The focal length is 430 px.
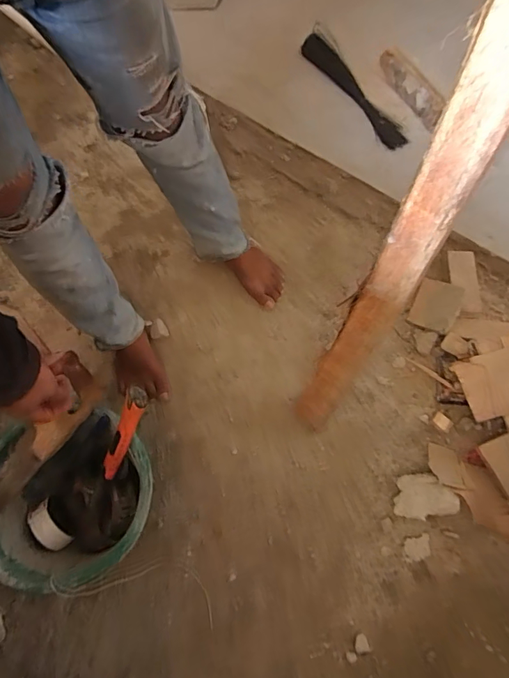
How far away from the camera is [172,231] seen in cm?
104.9

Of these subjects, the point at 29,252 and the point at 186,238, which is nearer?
the point at 29,252

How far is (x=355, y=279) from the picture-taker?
0.974m

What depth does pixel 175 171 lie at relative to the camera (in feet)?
2.381

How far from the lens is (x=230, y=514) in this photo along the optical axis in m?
0.811

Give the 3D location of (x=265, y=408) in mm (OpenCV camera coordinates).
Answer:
(21, 141, 880)

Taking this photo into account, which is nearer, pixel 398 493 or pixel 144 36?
pixel 144 36

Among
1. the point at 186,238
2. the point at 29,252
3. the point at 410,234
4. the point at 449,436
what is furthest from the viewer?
the point at 186,238

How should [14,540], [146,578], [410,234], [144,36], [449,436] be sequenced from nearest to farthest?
1. [410,234]
2. [144,36]
3. [14,540]
4. [146,578]
5. [449,436]

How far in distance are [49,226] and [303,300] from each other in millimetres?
565

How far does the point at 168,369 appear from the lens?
0.926 metres

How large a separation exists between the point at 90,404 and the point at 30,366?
21.7 cm

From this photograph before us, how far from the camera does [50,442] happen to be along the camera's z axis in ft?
2.214

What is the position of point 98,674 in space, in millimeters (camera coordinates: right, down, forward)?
(-259, 559, 722)

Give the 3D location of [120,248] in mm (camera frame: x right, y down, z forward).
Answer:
(-328, -223, 1064)

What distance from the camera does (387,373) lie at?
2.951 feet

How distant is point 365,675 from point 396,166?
3.764 ft

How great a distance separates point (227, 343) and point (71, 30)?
0.595m

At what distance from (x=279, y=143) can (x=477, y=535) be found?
987 millimetres

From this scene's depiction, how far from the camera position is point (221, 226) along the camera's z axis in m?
0.906

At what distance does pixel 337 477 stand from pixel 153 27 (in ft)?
2.507

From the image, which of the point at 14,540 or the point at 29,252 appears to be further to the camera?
the point at 14,540

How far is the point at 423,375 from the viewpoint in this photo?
2.924 feet
